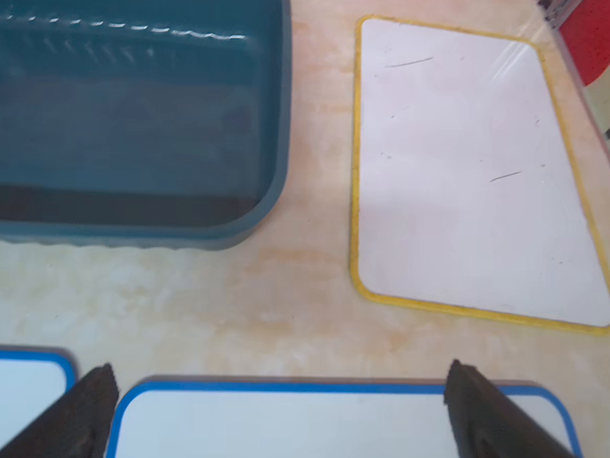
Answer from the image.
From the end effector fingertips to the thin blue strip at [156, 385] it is seventeen centimetres.
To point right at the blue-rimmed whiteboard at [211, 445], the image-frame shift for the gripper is down.
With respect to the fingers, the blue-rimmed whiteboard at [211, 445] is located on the left.
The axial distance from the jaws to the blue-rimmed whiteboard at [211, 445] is seven centimetres.
